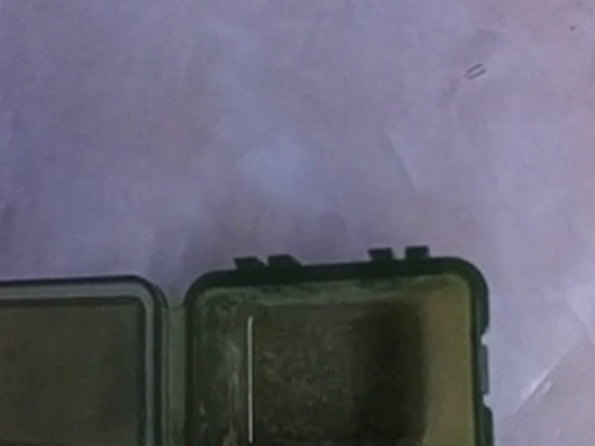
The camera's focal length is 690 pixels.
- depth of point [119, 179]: 0.12 m
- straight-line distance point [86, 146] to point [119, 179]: 0.01 m
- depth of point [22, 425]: 0.09 m
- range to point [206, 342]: 0.09 m
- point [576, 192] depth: 0.11 m
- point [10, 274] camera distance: 0.12 m
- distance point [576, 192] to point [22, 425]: 0.09 m
